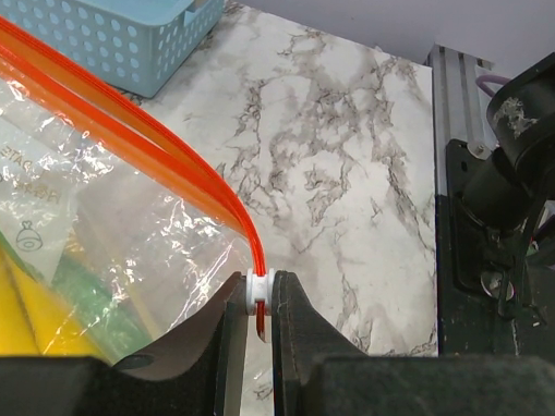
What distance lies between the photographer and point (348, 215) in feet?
1.268

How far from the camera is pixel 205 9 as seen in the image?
46.6cm

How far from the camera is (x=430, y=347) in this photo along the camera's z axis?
32.0 centimetres

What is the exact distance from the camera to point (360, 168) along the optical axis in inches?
16.95

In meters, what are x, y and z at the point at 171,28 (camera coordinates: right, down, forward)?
(-0.095, -0.161, 0.392)

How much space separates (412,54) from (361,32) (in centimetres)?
8.4

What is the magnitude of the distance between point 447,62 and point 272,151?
34.4 centimetres

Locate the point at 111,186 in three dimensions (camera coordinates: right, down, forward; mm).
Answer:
(-67, -9, 174)

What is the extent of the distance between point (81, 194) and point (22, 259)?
3.9cm

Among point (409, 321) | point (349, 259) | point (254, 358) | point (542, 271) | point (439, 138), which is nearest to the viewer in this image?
point (254, 358)

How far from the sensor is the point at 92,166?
0.574ft

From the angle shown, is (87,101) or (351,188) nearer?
(87,101)

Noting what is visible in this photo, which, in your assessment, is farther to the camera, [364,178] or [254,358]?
[364,178]

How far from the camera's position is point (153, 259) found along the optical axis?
171 millimetres

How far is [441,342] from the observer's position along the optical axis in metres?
0.326

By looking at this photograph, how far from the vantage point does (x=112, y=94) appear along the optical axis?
6.54 inches

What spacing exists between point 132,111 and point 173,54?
0.954 feet

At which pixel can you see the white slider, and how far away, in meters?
[260, 291], 0.134 meters
